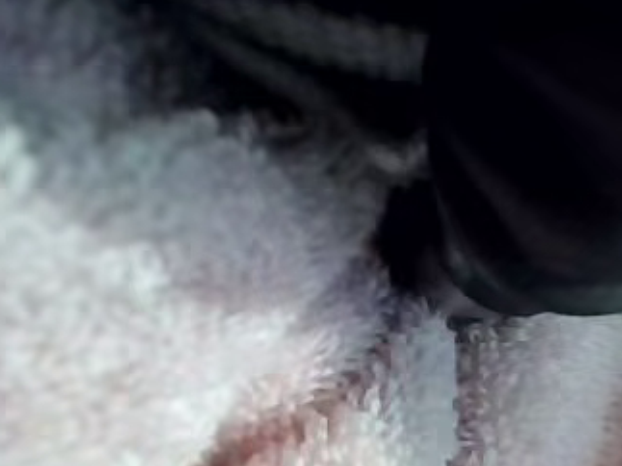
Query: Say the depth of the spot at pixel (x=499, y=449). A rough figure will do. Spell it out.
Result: Eighty-two millimetres.
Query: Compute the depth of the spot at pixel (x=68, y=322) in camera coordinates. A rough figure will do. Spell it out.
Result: Seventy-three millimetres.
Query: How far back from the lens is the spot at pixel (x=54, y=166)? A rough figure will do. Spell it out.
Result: Seventy-three millimetres.
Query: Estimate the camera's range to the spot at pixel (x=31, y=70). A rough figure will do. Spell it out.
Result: Seventy-five millimetres.
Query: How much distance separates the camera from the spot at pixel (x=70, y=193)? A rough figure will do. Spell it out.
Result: Seventy-three millimetres.
